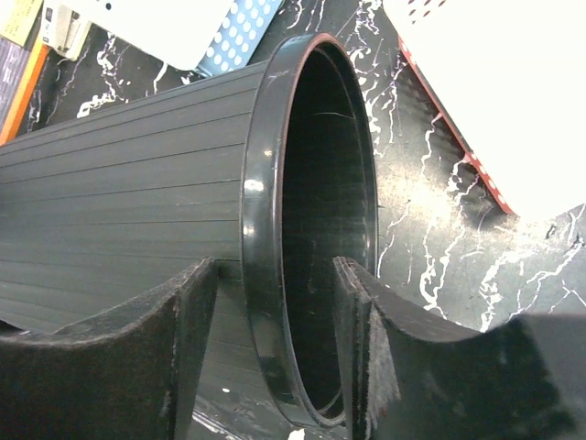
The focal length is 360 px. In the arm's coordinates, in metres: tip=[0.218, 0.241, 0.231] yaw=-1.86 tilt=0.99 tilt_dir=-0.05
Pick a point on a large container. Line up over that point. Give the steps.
Large container: pixel (243, 167)
Going straight down, the gripper lands at: (274, 264)
Offset right in the picture ≈ -0.003 m
Offset up in the picture ≈ 0.036 m
Picture right, in the arm's axes = (cos(yaw), sin(yaw)) = (cos(-1.86), sin(-1.86)) = (-0.285, -0.958)
Picture up, in the arm's axes = (-sin(yaw), cos(yaw)) = (0.958, -0.285)
Move = offset right · picture right + offset up · picture up = -0.003 · (-0.285, -0.958) + 0.036 · (0.958, -0.285) = (0.035, -0.007) m
New position = tip + move = (0.218, 0.241) + (0.035, -0.007) = (0.253, 0.234) m
Length of the move = √(0.035² + (-0.007)²) = 0.036 m
Already lined up (within 0.02 m)? 0.036 ≥ 0.02, so no
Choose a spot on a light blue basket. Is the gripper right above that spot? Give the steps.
Light blue basket: pixel (244, 25)
Going straight down, the gripper lands at: (274, 264)
Offset right in the picture ≈ -0.096 m
Offset up in the picture ≈ 0.223 m
Picture right, in the arm's axes = (cos(yaw), sin(yaw)) = (cos(-1.86), sin(-1.86)) = (-0.285, -0.958)
Picture up, in the arm's axes = (-sin(yaw), cos(yaw)) = (0.958, -0.285)
Move = offset right · picture right + offset up · picture up = -0.096 · (-0.285, -0.958) + 0.223 · (0.958, -0.285) = (0.241, 0.028) m
New position = tip + move = (0.218, 0.241) + (0.241, 0.028) = (0.459, 0.269) m
Length of the move = √(0.241² + 0.028²) = 0.243 m
Lined up (within 0.02 m)? 0.243 ≥ 0.02, so no
